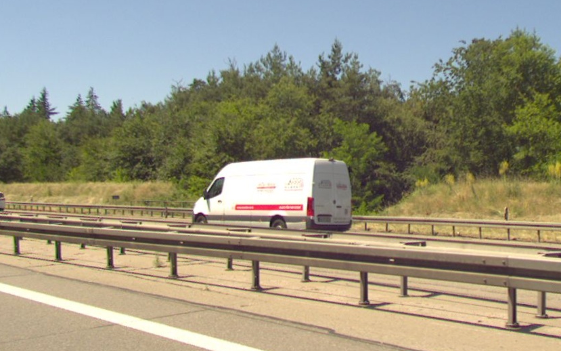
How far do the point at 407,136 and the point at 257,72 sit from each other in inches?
836

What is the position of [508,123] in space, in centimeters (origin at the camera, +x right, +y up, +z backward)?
(1677, 369, -4823)

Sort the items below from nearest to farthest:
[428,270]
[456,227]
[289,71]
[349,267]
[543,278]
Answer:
1. [543,278]
2. [428,270]
3. [349,267]
4. [456,227]
5. [289,71]

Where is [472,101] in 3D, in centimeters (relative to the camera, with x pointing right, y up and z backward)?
(1376, 516, -4733)

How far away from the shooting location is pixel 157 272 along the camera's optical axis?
12323 millimetres

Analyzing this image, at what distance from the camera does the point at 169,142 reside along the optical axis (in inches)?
2848

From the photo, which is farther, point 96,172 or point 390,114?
point 96,172

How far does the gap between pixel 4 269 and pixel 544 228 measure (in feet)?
72.3

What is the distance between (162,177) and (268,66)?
58.0 feet

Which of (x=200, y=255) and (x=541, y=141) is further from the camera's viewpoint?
(x=541, y=141)

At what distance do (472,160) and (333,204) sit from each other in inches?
1201

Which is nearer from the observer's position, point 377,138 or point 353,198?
point 353,198

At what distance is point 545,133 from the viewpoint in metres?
41.7

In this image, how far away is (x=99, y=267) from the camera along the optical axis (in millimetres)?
13561

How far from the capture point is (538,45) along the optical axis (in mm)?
47026

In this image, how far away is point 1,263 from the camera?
14803 mm

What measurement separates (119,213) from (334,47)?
27.0m

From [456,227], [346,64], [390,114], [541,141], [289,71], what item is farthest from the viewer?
[289,71]

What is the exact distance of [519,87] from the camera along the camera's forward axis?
46241mm

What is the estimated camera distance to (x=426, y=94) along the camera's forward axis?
48.7 metres

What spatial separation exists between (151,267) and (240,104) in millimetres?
63743

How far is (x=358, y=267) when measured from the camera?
777 centimetres

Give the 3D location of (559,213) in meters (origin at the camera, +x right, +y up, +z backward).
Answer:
(12.15, -1.59, -28.40)
